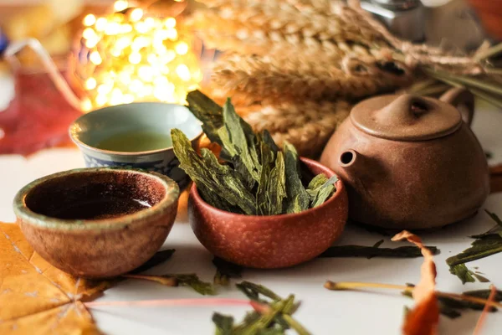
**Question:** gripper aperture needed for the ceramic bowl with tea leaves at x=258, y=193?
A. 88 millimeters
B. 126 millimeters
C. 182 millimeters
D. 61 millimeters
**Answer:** D. 61 millimeters

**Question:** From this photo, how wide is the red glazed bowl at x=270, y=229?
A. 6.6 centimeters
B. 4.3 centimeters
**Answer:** A. 6.6 centimeters

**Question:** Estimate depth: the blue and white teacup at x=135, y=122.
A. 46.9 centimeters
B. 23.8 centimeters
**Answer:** A. 46.9 centimeters

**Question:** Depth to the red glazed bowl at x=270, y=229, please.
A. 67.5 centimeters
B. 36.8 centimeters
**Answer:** B. 36.8 centimeters

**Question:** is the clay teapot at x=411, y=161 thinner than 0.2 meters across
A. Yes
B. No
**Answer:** A. Yes

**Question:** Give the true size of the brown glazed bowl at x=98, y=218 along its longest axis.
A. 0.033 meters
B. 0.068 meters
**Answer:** B. 0.068 meters

